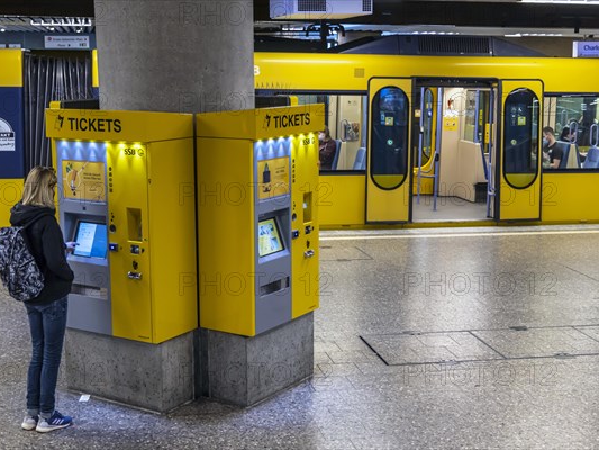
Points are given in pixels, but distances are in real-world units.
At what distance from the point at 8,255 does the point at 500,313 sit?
491cm

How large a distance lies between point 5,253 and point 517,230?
29.8ft

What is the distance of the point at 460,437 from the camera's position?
5.46 meters

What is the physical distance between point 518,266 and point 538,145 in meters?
3.32

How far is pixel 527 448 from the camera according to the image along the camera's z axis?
532cm

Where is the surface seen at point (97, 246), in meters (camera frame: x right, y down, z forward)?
(-1.37, 0.15, 5.87)

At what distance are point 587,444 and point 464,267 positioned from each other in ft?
16.6

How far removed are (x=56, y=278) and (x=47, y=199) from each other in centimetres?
49

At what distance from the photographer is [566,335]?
767 cm

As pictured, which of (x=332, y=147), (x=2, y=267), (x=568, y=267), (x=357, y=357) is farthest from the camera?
(x=332, y=147)

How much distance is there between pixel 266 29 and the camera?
67.3ft

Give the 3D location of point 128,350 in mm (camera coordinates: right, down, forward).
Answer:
(-1151, 844, 5838)

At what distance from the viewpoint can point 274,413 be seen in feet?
19.0

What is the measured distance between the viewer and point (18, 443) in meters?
5.29

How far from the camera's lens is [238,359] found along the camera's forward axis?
591 cm

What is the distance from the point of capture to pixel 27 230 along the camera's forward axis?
5.28m

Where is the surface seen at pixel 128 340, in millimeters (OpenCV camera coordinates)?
(-1146, 773, 5814)

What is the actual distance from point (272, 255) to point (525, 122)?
811cm

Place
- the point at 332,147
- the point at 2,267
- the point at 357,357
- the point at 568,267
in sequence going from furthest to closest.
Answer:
1. the point at 332,147
2. the point at 568,267
3. the point at 357,357
4. the point at 2,267

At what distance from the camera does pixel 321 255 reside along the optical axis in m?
10.8

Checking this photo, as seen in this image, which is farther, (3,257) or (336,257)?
(336,257)

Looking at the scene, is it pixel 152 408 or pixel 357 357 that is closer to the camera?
pixel 152 408

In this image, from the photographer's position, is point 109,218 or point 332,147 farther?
point 332,147
